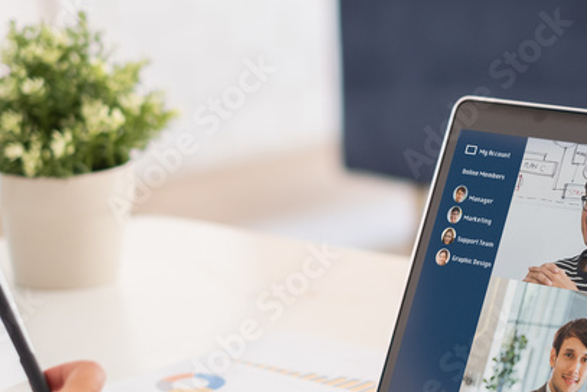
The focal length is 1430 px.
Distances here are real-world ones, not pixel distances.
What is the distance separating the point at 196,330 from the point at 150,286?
138mm

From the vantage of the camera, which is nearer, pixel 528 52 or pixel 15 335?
pixel 15 335

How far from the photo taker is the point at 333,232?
12.3ft

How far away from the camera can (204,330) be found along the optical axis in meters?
1.22

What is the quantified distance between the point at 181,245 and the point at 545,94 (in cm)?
183

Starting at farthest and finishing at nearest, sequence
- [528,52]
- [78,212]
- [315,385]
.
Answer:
[528,52] → [78,212] → [315,385]

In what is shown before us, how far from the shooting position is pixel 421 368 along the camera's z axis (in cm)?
94

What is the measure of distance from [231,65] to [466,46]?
1.32m

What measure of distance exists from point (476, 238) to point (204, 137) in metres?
3.43

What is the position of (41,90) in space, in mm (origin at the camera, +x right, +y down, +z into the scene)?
(-232, -98, 1317)

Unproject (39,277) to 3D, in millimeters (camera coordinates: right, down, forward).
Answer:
(-233, 75, 1320)

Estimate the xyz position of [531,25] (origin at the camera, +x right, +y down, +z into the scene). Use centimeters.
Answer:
(52, -38, 312)

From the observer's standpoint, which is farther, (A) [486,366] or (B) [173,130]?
(B) [173,130]

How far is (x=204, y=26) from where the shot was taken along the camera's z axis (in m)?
4.32

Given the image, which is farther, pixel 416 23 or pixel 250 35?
pixel 250 35

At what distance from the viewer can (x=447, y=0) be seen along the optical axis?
10.6 feet

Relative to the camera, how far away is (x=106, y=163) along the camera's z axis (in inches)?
52.8

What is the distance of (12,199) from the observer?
52.2 inches

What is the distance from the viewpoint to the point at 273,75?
14.9 feet

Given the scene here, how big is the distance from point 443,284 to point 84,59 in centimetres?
52

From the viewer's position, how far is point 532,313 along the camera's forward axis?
91 centimetres

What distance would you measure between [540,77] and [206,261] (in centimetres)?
189

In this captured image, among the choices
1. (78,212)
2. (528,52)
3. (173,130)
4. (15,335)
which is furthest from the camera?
(173,130)
